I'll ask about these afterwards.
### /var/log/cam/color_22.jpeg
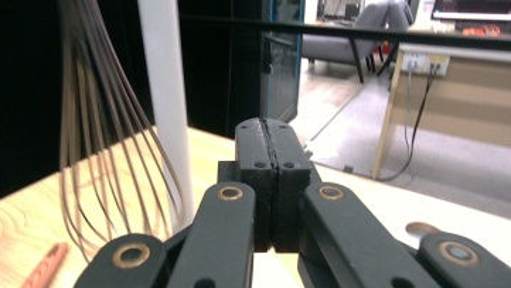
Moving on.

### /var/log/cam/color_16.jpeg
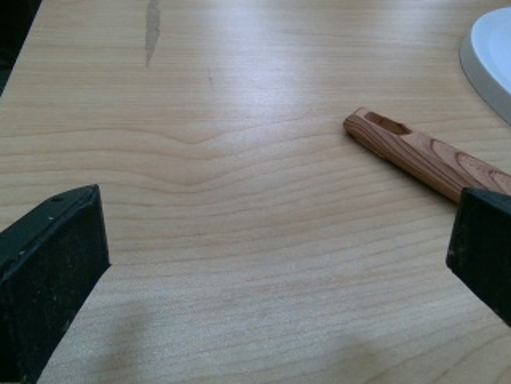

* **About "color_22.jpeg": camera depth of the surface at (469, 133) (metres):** 1.3
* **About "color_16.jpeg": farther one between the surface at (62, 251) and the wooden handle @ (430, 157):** wooden handle @ (430, 157)
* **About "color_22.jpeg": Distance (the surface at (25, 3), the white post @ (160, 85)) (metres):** 1.1
